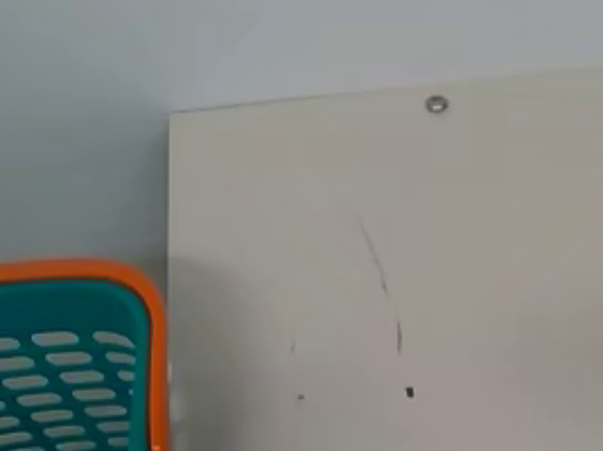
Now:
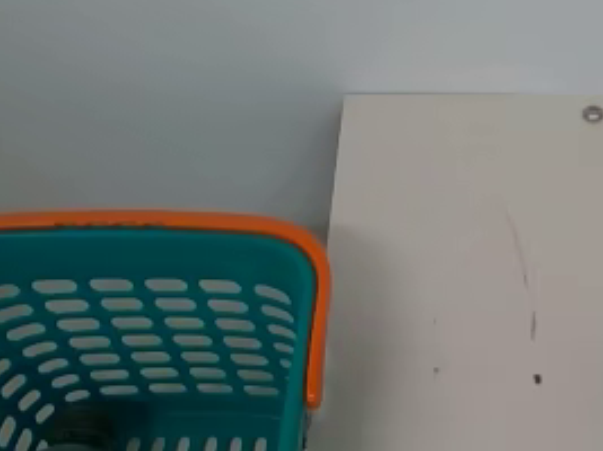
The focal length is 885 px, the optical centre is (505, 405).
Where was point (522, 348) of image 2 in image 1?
[391, 360]
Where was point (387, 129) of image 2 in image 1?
[219, 146]
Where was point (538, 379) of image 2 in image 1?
[411, 392]
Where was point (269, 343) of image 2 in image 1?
[123, 391]
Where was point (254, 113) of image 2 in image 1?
[74, 146]
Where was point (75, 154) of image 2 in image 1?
out of view
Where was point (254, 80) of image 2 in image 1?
[66, 109]
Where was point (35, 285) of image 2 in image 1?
out of view
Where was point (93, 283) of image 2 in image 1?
out of view
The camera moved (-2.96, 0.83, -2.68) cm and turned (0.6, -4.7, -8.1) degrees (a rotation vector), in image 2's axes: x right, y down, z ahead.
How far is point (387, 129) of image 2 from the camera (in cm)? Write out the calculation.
Match in image 1: (219, 146)
Lens distortion: small
With the camera's turn undone = (219, 146) rotated by (-0.6, 4.7, 8.1) degrees = (335, 130)
Parallax in x = 335 - 387 = -52 px
Pixels from centre = 335 - 505 = -170 px
Depth = (focal length · move right - pixels from centre · move ahead) / parallax = (885 · (-2.96) - (-170) · (-2.68)) / (-52) = (-2619.6 - 455.6) / (-52) = -3075.2 / (-52) = 59.1 cm
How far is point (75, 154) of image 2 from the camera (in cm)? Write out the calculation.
Match in image 1: out of view, so can't triangulate
Estimated depth ≈ 64.3 cm
